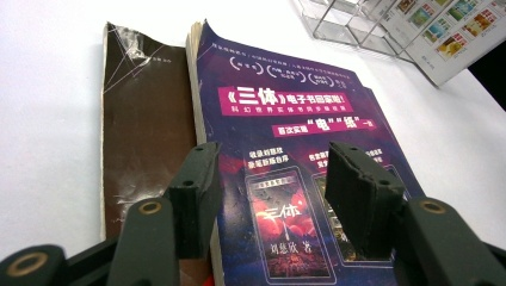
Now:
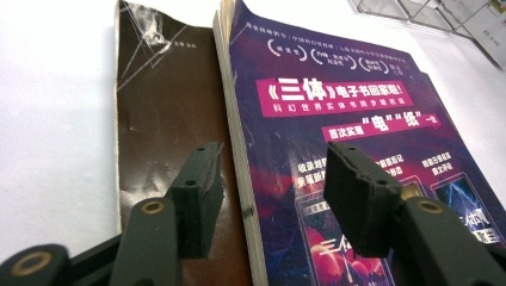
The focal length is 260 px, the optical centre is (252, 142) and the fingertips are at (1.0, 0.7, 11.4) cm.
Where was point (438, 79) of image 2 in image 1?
[382, 93]
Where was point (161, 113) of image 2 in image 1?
[139, 112]
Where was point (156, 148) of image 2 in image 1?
[135, 138]
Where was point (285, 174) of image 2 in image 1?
[238, 158]
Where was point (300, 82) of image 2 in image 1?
[255, 91]
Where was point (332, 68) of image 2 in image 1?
[284, 81]
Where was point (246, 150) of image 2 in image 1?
[206, 138]
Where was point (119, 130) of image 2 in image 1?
[105, 123]
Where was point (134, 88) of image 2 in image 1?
[117, 92]
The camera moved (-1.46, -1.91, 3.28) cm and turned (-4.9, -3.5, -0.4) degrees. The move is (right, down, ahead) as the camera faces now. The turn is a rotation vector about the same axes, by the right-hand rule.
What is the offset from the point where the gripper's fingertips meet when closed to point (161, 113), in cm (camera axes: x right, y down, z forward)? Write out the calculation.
Match in image 1: (139, 112)
Lens distortion: small
Corrected for the turn = (139, 112) rotated by (4.9, 3.5, 0.4) degrees = (156, 89)
Parallax in y = 89 − 113 = -24 px
Pixels from centre = 89 − 142 = -53 px
Depth = (focal length × move down − pixels from centre × move ahead) ÷ parallax = (260 × (-1.91) − (-53) × 3.28) ÷ (-24) = (-496.6 − (-173.84)) ÷ (-24) = -322.76 ÷ (-24) = 13.4 cm
Right of the camera = (x − centre x) × depth ÷ focal length = (161 − 252) × 13.4 ÷ 260 = -4.7 cm
Down from the camera = (y − centre y) × depth ÷ focal length = (113 − 142) × 13.4 ÷ 260 = -1.5 cm
Offset = (right, down, depth) − fingertips = (-4.7, -1.5, 13.4) − (1.0, 0.7, 11.4) = (-5.7, -2.2, 2.0) cm
Would the fingertips close on that exact spot? no
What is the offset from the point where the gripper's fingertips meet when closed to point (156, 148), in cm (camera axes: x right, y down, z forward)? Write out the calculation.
Match in image 1: (135, 138)
Lens distortion: small
Corrected for the turn = (135, 138) rotated by (4.9, 3.5, 0.4) degrees = (153, 115)
Parallax in y = 115 − 148 = -33 px
Pixels from centre = 115 − 142 = -27 px
Depth = (focal length × move down − pixels from centre × move ahead) ÷ parallax = (260 × (-1.91) − (-27) × 3.28) ÷ (-33) = (-496.6 − (-88.56)) ÷ (-33) = -408.04 ÷ (-33) = 12.4 cm
Right of the camera = (x − centre x) × depth ÷ focal length = (156 − 252) × 12.4 ÷ 260 = -4.6 cm
Down from the camera = (y − centre y) × depth ÷ focal length = (148 − 142) × 12.4 ÷ 260 = 0.3 cm
Offset = (right, down, depth) − fingertips = (-4.6, 0.3, 12.4) − (1.0, 0.7, 11.4) = (-5.6, -0.4, 1.0) cm
Would the fingertips close on that exact spot? no
